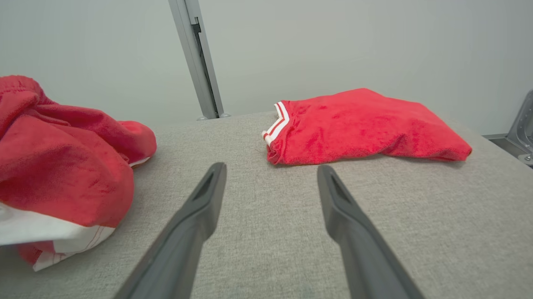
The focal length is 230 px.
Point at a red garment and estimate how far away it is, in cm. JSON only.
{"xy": [354, 123], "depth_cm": 27.5}
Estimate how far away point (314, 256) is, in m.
0.172
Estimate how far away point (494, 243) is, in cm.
16.8
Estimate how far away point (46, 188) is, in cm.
15.2
